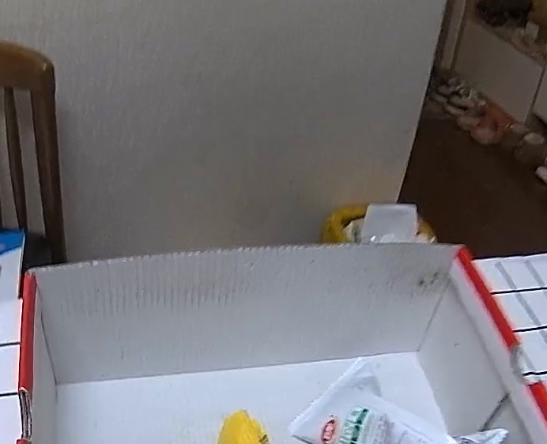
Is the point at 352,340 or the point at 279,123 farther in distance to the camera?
the point at 279,123

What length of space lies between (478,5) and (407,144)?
182.9 centimetres

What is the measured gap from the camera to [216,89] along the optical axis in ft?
3.588

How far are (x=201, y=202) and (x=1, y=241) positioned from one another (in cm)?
43.6

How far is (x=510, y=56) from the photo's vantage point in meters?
2.522

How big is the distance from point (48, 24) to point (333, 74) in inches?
21.50

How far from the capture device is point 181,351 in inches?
15.00

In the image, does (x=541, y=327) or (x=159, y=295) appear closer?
(x=159, y=295)

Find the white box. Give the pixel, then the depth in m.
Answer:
[235, 319], 0.374 m

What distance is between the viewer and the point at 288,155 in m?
1.241

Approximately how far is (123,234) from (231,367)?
0.860 m

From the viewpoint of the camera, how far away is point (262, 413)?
1.238 feet

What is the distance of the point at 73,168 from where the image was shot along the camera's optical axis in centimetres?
107.9

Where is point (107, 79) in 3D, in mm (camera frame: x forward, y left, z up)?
(1005, 286, 261)

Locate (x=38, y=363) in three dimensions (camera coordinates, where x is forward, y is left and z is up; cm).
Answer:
(29.3, 12.6, -7.4)

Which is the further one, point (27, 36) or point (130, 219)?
point (130, 219)

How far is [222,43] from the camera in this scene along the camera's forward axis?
1.041 meters

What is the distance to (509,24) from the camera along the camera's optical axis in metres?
2.581
